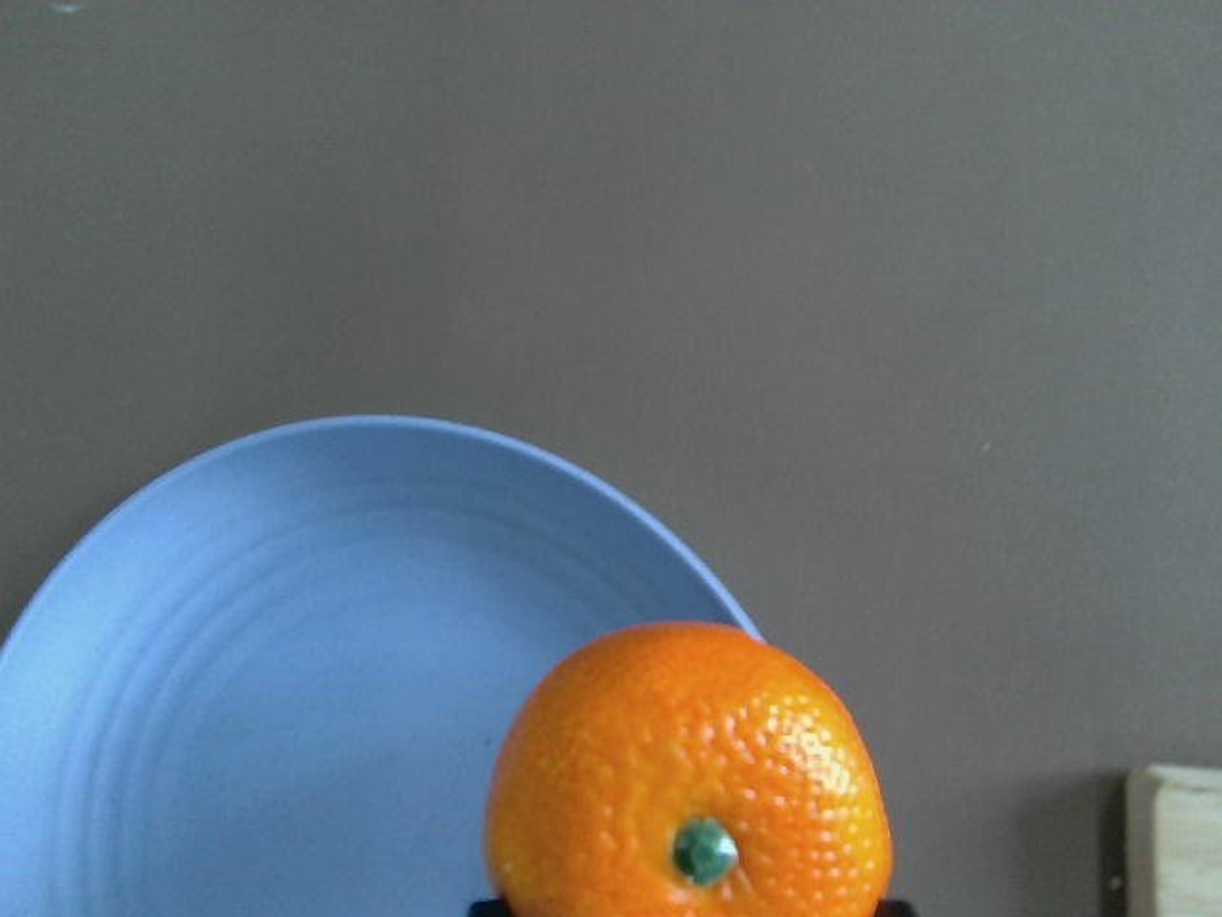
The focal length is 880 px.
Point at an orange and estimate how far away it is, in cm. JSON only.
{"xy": [684, 774], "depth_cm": 12.4}
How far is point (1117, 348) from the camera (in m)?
0.223
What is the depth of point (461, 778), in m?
0.232
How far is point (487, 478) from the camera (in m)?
0.225
